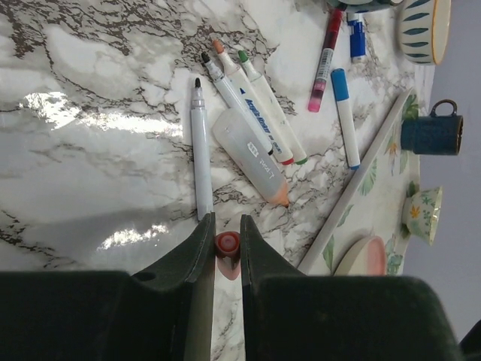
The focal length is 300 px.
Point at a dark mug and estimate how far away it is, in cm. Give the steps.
Position in the image: (428, 135)
Endpoints: (432, 110), (432, 154)
Apparent size = 154 - 110 = 44 px
Actual size ≈ 7.3 cm
Distance = focal length × actual size / apparent size = 300 × 7.3 / 44 = 49.8 cm
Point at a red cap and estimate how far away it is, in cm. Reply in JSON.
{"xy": [227, 247], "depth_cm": 12.8}
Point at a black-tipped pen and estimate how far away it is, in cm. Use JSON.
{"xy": [201, 150], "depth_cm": 17.2}
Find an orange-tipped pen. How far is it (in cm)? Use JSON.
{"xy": [240, 98], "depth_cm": 18.8}
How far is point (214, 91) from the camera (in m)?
0.18
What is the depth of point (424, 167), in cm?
70.3
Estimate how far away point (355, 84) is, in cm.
34.0
